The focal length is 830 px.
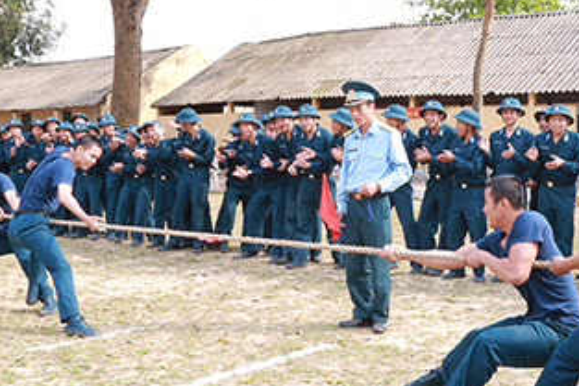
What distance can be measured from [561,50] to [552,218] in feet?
53.6

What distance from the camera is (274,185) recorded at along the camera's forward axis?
36.5ft

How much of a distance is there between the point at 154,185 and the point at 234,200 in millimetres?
1496

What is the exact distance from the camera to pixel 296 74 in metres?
29.9

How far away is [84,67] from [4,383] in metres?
37.3

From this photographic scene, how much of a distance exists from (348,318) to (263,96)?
22.3 metres

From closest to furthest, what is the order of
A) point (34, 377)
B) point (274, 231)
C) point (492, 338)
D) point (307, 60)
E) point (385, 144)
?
point (492, 338), point (34, 377), point (385, 144), point (274, 231), point (307, 60)

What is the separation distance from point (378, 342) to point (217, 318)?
1753 millimetres

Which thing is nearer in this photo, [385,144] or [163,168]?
[385,144]

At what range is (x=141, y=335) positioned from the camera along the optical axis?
7.12 meters

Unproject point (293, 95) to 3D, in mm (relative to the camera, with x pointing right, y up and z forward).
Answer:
(145, 3349, 28430)

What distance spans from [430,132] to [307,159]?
1560 mm

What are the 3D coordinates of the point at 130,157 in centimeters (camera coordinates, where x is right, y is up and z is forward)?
(-242, 54, 1293)

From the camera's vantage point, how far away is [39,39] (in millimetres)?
43189

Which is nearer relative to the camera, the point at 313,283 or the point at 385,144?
the point at 385,144

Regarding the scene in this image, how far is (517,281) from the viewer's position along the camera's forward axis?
4335 millimetres

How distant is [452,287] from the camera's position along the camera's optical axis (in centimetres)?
893

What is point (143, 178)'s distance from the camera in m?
13.0

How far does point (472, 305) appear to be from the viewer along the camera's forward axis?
7900 mm

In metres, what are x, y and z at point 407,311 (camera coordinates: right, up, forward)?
(1.12, -1.12, 7.76)

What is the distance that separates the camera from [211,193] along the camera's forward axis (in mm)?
21464

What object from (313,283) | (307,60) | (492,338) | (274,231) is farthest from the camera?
(307,60)

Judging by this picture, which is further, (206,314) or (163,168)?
(163,168)
